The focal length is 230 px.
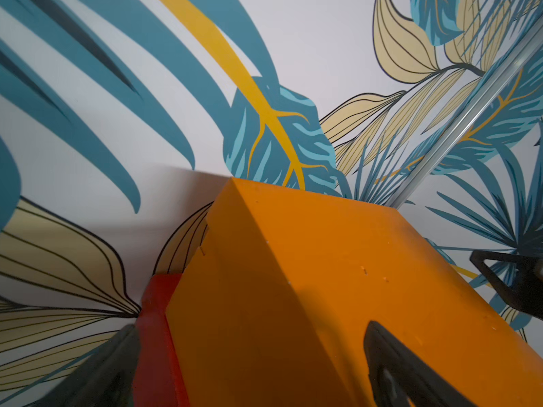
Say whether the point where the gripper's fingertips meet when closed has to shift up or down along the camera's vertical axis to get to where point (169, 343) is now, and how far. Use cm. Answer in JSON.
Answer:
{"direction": "down", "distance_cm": 6.8}

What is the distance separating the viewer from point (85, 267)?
6.97 inches

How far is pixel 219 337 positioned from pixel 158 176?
0.401ft

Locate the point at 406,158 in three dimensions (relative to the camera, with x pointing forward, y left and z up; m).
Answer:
(0.596, -0.329, 0.105)

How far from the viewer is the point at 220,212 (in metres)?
0.166

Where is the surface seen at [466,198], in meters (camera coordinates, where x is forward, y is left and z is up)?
(0.636, -0.495, 0.012)

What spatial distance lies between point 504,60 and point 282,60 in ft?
2.247

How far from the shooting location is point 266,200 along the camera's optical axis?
0.163 metres

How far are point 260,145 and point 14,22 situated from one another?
0.587 ft

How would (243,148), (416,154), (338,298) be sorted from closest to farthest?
1. (338,298)
2. (243,148)
3. (416,154)

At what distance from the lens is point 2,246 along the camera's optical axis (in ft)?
0.420

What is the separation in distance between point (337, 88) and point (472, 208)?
579 millimetres

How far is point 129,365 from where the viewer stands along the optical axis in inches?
3.23

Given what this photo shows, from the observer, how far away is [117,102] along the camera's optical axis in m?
0.128

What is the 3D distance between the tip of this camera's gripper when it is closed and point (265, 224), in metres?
0.063

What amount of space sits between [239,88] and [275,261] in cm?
13.0

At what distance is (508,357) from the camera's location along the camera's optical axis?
0.225 m

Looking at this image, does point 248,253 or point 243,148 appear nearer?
point 248,253

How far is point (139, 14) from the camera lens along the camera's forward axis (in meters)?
0.114

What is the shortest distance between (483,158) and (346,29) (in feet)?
1.985

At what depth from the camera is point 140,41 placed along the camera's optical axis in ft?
0.395

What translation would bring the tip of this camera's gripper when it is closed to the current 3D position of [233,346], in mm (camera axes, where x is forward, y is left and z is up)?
(51, 16, -36)

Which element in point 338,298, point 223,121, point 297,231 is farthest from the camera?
point 223,121

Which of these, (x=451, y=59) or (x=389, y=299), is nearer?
(x=389, y=299)

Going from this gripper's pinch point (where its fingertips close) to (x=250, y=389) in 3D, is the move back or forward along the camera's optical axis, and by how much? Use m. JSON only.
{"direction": "forward", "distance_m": 0.037}

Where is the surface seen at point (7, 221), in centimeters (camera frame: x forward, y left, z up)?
(12.3, 16.0, -1.0)

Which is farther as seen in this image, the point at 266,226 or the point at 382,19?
the point at 382,19
